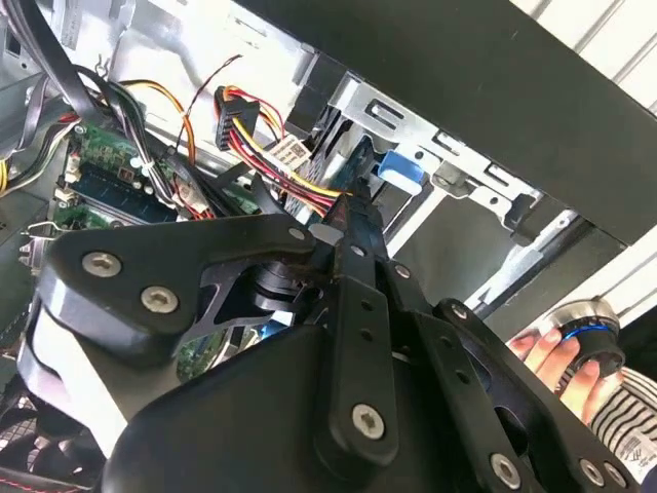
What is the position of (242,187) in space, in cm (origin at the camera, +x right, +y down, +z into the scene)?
(-6.7, -4.6, 32.7)

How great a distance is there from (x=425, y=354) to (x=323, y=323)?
23 millimetres

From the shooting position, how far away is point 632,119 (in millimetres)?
121

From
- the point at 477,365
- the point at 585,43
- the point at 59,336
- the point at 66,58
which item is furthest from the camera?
the point at 585,43

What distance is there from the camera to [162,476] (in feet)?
0.164

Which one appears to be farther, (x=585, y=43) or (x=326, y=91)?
(x=585, y=43)

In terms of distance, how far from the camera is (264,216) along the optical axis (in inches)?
4.42

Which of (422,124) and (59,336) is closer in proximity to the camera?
(59,336)

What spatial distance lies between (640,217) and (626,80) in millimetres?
203

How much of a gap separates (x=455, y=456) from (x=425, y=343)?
0.025m

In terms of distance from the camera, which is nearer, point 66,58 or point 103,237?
point 103,237

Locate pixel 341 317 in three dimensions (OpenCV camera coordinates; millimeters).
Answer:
(3, 15, 82)

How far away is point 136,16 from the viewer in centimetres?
26.3

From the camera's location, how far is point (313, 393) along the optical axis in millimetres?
71

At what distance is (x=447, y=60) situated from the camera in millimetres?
113

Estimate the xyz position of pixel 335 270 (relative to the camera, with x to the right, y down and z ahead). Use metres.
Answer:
(0.002, 0.007, 0.107)

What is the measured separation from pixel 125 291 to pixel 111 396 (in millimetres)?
17

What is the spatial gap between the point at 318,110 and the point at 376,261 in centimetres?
5.0

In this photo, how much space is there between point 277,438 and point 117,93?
220mm

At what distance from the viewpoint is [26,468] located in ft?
1.024

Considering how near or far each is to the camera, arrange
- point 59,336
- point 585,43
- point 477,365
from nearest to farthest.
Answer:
point 59,336, point 477,365, point 585,43

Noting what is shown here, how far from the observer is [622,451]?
60.3 centimetres

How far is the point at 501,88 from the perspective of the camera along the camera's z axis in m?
0.117
